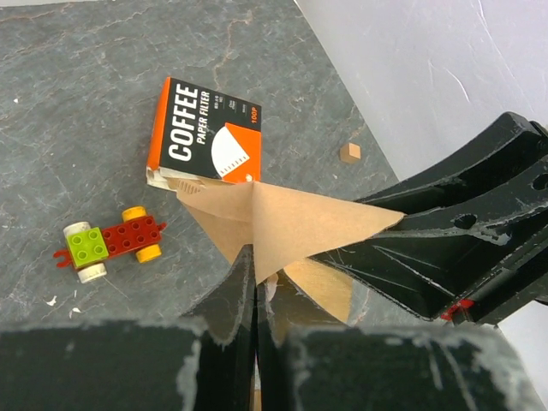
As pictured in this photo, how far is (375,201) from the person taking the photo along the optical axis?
202 mm

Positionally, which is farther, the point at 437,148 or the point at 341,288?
the point at 437,148

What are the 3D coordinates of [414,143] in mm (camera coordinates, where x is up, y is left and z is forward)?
(118, -268, 714)

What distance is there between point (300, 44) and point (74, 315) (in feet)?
1.923

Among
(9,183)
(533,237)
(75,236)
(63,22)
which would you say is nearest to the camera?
(533,237)

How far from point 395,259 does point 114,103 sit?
42.0 cm

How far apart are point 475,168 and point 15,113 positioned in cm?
45.9

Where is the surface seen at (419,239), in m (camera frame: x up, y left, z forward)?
(-0.017, -0.072, 0.184)

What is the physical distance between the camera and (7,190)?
0.381 m

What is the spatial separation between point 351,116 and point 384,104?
0.077m

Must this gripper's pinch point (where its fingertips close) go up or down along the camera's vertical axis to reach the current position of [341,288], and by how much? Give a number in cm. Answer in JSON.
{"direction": "down", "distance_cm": 2.4}

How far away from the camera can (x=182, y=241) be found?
46.4 cm

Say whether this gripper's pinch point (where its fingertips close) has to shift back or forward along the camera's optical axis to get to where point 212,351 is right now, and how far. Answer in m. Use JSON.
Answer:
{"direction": "back", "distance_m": 0.110}

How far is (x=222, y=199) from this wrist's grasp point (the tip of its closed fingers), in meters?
0.030

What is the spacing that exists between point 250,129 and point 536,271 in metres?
0.384

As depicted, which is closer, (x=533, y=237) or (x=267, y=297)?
(x=267, y=297)

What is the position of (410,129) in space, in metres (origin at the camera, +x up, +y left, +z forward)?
(0.144, -0.258, 0.708)

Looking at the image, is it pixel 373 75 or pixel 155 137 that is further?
pixel 373 75

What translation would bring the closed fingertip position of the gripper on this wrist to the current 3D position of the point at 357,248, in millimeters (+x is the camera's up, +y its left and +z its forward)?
(-3, -50, 42)

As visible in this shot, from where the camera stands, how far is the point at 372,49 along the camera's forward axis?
699mm

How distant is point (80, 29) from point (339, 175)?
443 millimetres

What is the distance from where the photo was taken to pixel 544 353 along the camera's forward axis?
69.1 centimetres

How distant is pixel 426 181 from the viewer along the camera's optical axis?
0.196 meters

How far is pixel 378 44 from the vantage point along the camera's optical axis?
2.259 ft

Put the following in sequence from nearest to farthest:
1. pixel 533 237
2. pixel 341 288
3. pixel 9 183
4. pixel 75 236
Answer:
1. pixel 533 237
2. pixel 341 288
3. pixel 75 236
4. pixel 9 183

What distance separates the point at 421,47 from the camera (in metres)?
0.638

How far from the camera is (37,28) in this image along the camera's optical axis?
0.449 metres
